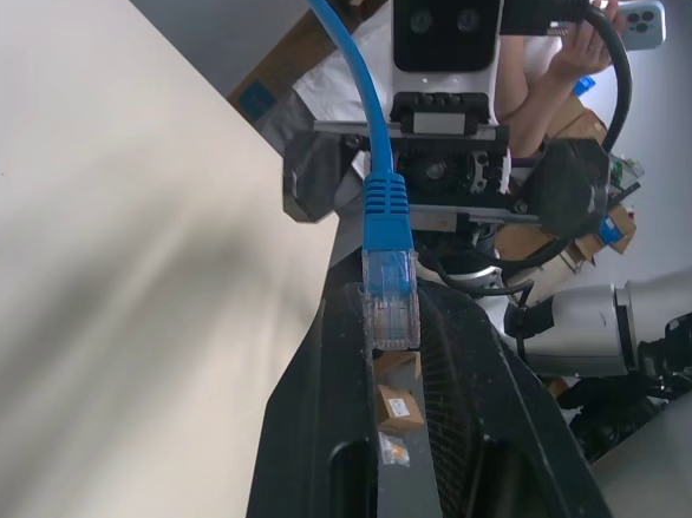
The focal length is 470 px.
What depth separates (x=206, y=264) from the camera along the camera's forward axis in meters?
0.37

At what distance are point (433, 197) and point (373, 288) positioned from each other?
10.6cm

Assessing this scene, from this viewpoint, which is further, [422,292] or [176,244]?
[176,244]

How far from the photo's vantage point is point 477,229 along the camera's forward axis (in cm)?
18.7

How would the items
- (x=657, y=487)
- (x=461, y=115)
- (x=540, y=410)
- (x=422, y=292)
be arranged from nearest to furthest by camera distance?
(x=540, y=410) → (x=422, y=292) → (x=461, y=115) → (x=657, y=487)

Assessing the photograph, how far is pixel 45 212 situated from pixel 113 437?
13.9 cm

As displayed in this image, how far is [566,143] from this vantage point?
16.1 centimetres

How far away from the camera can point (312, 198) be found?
0.17 meters

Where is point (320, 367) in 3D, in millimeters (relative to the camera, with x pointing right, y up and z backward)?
(-4, -16, -69)

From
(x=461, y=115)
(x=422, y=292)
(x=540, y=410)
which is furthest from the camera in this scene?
(x=461, y=115)

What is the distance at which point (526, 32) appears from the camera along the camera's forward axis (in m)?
0.19

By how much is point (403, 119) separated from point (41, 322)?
20.0cm

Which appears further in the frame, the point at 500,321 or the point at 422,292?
the point at 500,321

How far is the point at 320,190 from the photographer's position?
0.17 m

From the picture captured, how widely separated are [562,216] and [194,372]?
0.23m

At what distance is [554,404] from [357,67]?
0.351ft

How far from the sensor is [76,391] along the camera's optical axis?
0.23m

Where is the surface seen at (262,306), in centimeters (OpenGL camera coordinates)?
(-7.1, -4.0, -39.9)

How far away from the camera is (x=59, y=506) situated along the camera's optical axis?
7.51 inches

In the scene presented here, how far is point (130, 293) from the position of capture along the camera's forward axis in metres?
0.29

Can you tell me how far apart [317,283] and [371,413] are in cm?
44.4

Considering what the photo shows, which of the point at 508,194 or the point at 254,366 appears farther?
the point at 254,366

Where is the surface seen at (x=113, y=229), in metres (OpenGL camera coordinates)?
(-0.155, 0.020, -0.312)
